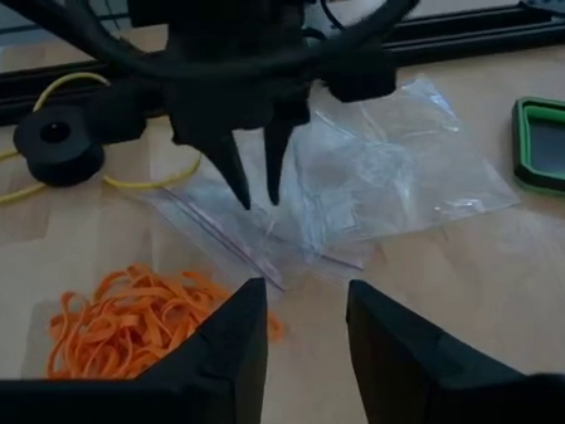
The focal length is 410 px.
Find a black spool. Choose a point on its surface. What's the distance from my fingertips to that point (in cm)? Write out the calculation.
Where the fingertips would meet: pixel (303, 298), depth ≈ 10.9 cm
Black spool: pixel (57, 146), depth ≈ 34.5 cm
Ahead = object depth − fingertip depth = 34.5 − 10.9 = 23.6 cm
Right of the fingertips ≈ -18.5 cm
Down from the fingertips ≈ -8.8 cm
Distance = √(ahead² + right² + down²) = √(23.6² + (-18.5)² + (-8.8)²) = 31.3 cm
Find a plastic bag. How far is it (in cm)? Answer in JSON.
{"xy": [384, 176], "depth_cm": 35.2}
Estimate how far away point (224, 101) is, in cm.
18.7
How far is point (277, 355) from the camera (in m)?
0.260
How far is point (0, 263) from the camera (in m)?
0.315
